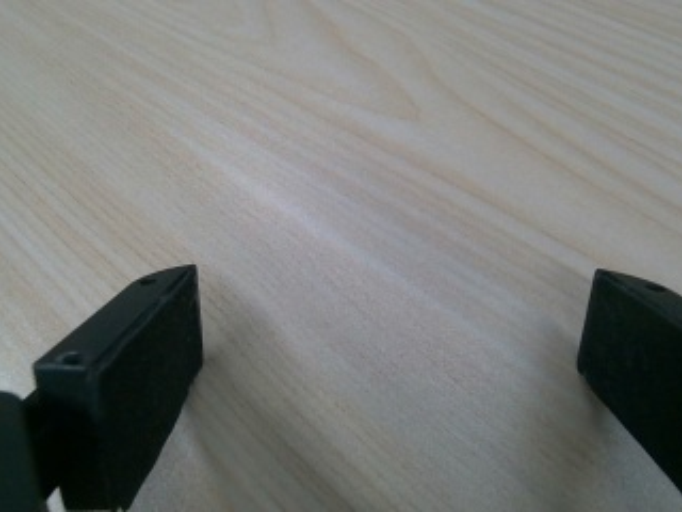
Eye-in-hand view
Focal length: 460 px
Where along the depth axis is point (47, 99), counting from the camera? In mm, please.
~141 mm
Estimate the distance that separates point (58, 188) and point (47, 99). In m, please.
~0.036 m
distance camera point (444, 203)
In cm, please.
~12.2 cm
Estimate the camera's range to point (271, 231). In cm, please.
~11.8 cm
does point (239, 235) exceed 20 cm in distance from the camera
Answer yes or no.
no
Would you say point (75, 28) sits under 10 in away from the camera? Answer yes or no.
yes
